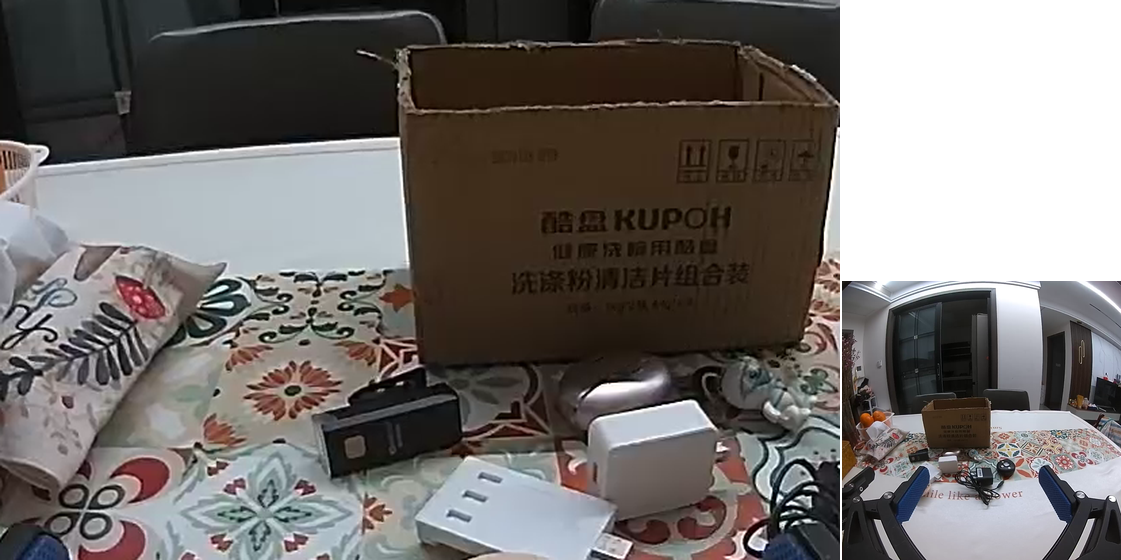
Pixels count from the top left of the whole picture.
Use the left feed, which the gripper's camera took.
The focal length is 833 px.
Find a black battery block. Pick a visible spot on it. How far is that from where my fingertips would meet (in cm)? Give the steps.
Where the fingertips would meet: pixel (414, 511), depth ≈ 13.1 cm
Black battery block: pixel (393, 432), depth ≈ 39.4 cm
Forward = object depth − fingertip depth = 39.4 − 13.1 = 26.3 cm
Right of the fingertips ≈ -1.1 cm
Down from the fingertips ≈ 3.1 cm
Total distance = √(forward² + right² + down²) = √(26.3² + (-1.1)² + 3.1²) = 26.5 cm
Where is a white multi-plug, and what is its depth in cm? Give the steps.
Position in the image: (517, 522)
Opposite edges: (430, 497), (601, 540)
Size in the image = √((601 − 430)² + (540 − 497)²) = 176 px
Real size ≈ 7.6 cm
Depth = focal length × real size ÷ size in the image = 833 × 7.6 ÷ 176 = 36.0 cm
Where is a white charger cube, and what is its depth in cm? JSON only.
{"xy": [652, 455], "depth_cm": 33.7}
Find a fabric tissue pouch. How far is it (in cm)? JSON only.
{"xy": [34, 350], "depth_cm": 39.4}
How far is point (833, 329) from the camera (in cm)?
47.5
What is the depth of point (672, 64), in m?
0.516
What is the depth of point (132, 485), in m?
0.394
